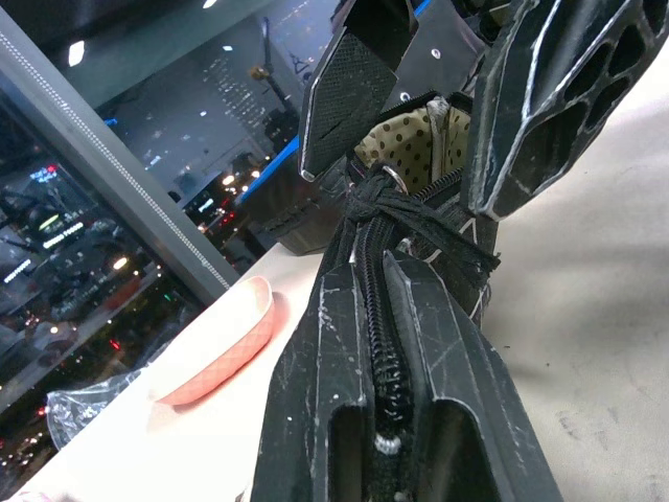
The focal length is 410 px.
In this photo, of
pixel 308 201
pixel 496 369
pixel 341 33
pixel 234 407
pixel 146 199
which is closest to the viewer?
pixel 496 369

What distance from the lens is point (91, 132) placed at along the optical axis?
79.3 centimetres

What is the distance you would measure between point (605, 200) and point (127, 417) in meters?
0.52

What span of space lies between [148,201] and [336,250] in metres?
0.81

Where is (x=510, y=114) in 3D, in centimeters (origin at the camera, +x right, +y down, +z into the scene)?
(3.2, -2.5, 7.5)

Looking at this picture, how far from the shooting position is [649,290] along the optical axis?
0.17m

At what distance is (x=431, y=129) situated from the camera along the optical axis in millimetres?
155

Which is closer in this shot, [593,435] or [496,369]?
[496,369]

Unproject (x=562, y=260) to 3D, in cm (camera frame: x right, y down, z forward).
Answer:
(11.7, 0.3, 21.1)

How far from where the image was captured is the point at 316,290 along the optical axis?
72mm

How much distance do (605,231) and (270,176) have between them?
1.115 feet

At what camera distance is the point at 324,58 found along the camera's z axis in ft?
0.42

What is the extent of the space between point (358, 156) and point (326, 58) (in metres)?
0.04

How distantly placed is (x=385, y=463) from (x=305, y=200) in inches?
15.93

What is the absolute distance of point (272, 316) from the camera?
15.10 inches

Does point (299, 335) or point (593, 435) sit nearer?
point (299, 335)

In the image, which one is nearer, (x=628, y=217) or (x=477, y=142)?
(x=477, y=142)

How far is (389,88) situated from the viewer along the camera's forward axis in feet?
0.48

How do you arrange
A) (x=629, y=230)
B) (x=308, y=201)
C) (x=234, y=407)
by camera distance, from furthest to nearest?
(x=308, y=201) > (x=234, y=407) > (x=629, y=230)

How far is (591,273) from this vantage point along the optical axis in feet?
0.63

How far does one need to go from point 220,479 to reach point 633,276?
0.26 meters

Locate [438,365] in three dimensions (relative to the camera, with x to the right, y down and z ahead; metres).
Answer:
(0.015, 0.016, 0.060)

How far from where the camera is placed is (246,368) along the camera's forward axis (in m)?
0.38
